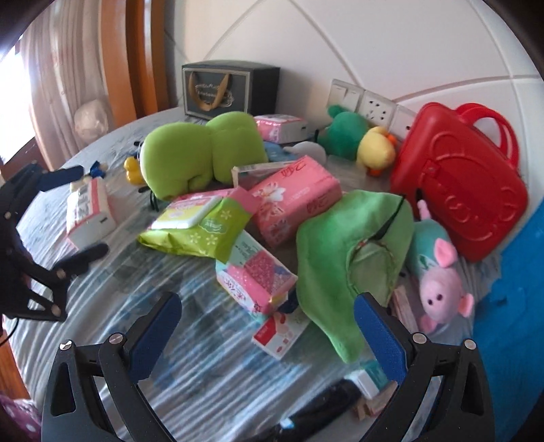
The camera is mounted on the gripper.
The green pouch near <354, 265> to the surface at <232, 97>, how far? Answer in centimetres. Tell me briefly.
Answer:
~45.9 cm
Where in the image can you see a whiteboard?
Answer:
I can't spot any whiteboard.
